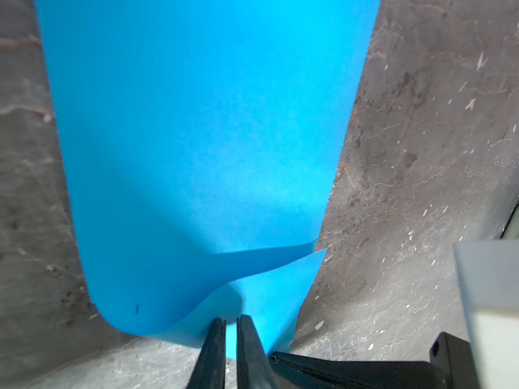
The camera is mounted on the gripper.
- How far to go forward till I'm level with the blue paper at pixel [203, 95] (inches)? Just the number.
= 0.5
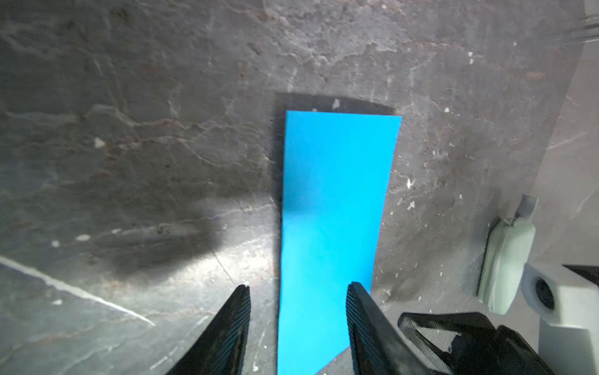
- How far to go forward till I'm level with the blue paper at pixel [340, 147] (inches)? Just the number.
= 2.6
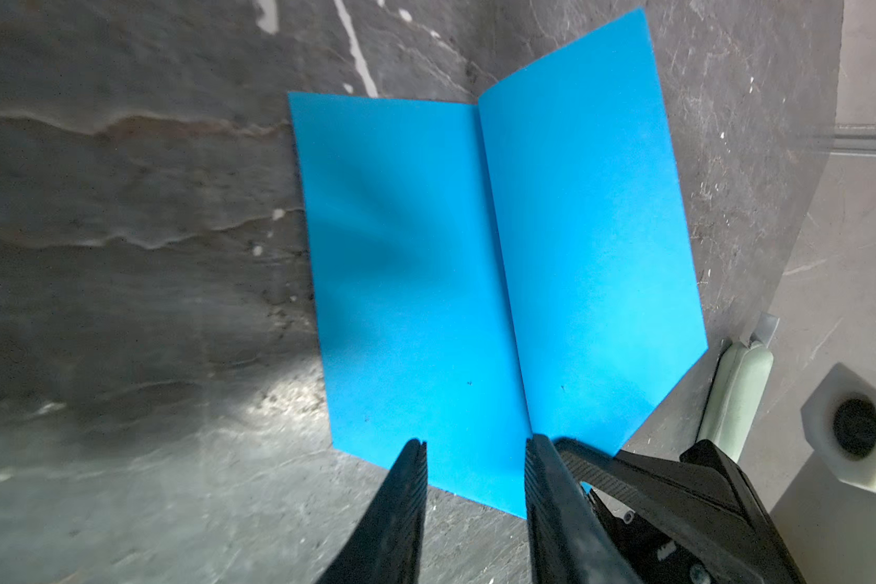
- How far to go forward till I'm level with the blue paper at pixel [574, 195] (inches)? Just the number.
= 1.6
